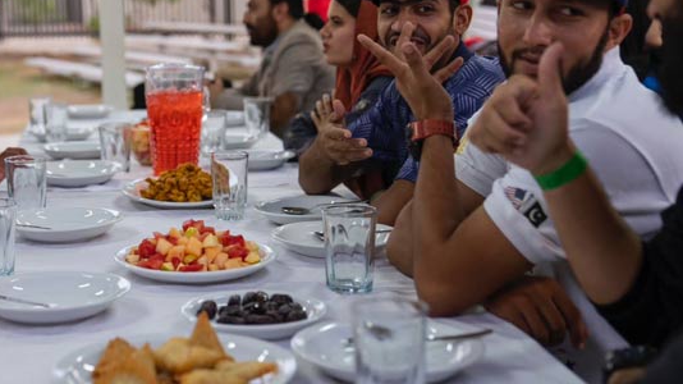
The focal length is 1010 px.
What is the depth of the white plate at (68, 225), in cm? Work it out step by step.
Edges: (15, 221), (119, 221)
True size ≈ 23.7 cm
Apparent size = 119 − 15 = 104 px
Depth = focal length × true size / apparent size = 1010 × 23.7 / 104 = 230.2 cm
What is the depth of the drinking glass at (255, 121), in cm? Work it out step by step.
Edges: (257, 97), (257, 140)
True size ≈ 16.1 cm
Apparent size = 140 − 97 = 43 px
Depth = focal length × true size / apparent size = 1010 × 16.1 / 43 = 378.2 cm
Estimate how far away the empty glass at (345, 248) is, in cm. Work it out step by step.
Edges: (349, 203), (349, 294)
True size ≈ 16.0 cm
Apparent size = 294 − 203 = 91 px
Depth = focal length × true size / apparent size = 1010 × 16.0 / 91 = 177.6 cm
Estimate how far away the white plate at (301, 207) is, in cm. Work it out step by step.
Edges: (257, 210), (347, 200)
True size ≈ 22.4 cm
Apparent size = √((347 − 257)² + (210 − 200)²) = 91 px
Depth = focal length × true size / apparent size = 1010 × 22.4 / 91 = 248.6 cm
